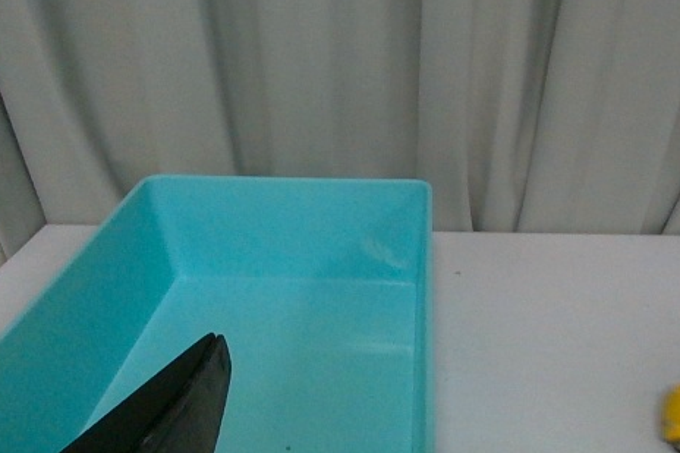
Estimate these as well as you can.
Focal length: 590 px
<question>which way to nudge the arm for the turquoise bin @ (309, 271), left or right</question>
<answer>Left.</answer>
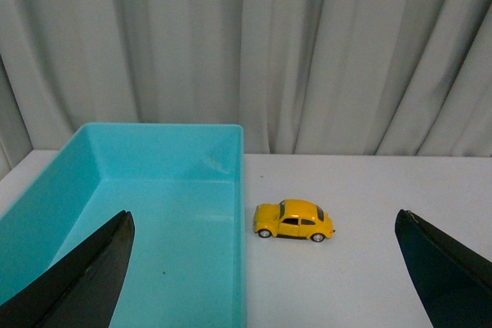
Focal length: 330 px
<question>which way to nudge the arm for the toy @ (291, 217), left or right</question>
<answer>Right.</answer>
